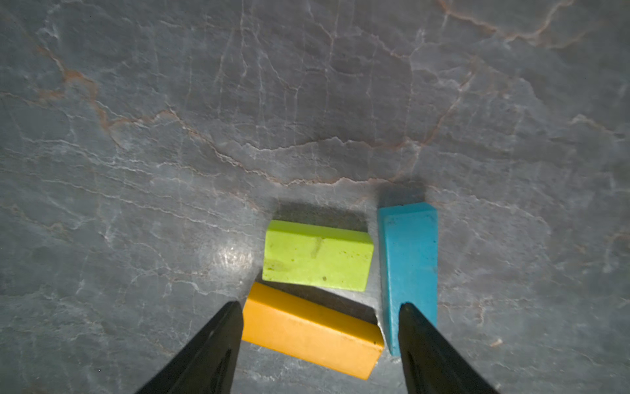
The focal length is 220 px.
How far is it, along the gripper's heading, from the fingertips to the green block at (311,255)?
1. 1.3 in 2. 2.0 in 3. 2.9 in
1. 1.3 in
